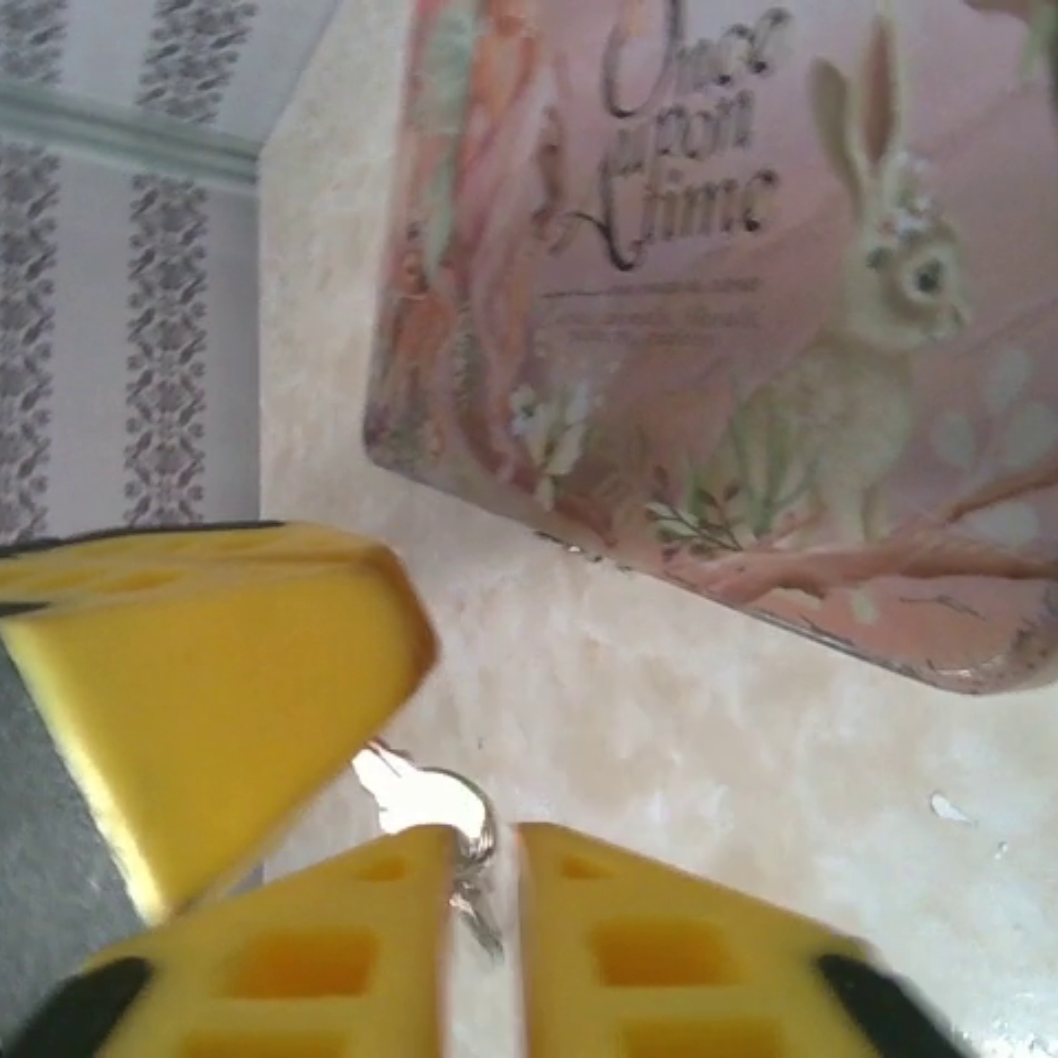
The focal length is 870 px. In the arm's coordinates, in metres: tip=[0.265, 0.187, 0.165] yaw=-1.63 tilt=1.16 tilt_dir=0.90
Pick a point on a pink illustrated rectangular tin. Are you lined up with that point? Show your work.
Pink illustrated rectangular tin: at (763, 331)
Spot straight below the gripper: right of the picture
Gap right in the picture ~ -0.023 m
Gap up in the picture ~ 0.078 m
Picture right, in the arm's axes = (cos(yaw), sin(yaw)) = (cos(-1.63), sin(-1.63)) = (-0.059, -0.998)
Picture up, in the arm's axes = (-sin(yaw), cos(yaw)) = (0.998, -0.059)
Move = gap right * picture right + gap up * picture up = -0.023 * (-0.059, -0.998) + 0.078 * (0.998, -0.059) = (0.079, 0.018) m
New position = tip + move = (0.265, 0.187) + (0.079, 0.018) = (0.344, 0.205) m
Length of the move = sqrt(0.079**2 + 0.018**2) = 0.081 m
Lined up (within 0.02 m)? 0.081 >= 0.02, so no
